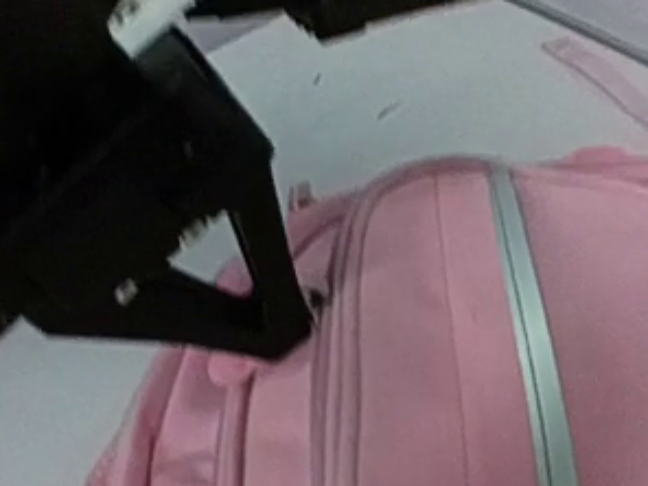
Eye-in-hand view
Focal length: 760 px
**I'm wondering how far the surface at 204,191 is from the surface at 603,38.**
53.3 cm

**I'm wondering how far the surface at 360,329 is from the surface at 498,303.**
4.3 cm

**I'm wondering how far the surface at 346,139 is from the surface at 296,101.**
5.6 cm

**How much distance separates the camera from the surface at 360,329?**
21.9 cm

